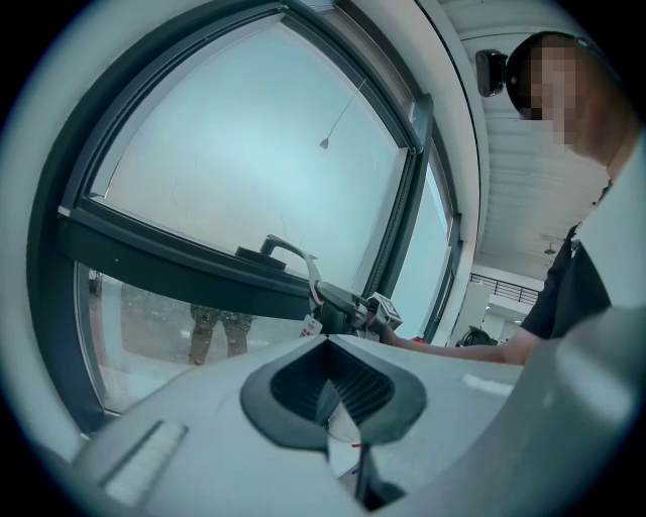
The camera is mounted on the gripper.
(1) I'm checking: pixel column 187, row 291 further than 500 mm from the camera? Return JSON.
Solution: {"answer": false}
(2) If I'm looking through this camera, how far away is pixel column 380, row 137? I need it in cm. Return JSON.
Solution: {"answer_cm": 51.5}
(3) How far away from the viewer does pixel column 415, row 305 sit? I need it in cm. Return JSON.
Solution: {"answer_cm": 114.1}
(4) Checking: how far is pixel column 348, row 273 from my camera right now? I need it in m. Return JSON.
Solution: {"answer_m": 0.551}
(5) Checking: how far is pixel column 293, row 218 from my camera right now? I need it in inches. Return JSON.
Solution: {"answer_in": 14.8}
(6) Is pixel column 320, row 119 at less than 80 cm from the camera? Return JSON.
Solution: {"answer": true}
